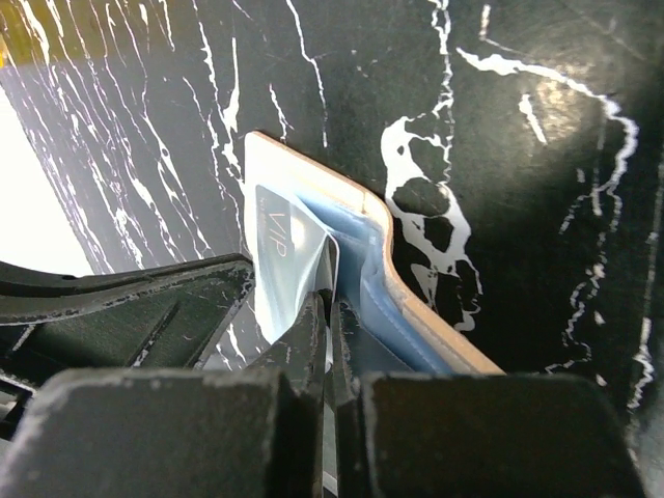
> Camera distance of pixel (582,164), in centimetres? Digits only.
7.8
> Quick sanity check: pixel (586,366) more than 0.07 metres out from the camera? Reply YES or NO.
YES
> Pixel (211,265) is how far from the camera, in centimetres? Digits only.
17.7
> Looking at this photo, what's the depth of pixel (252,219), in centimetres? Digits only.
17.5
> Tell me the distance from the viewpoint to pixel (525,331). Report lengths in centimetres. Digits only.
10.4
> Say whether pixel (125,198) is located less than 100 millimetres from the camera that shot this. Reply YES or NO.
NO
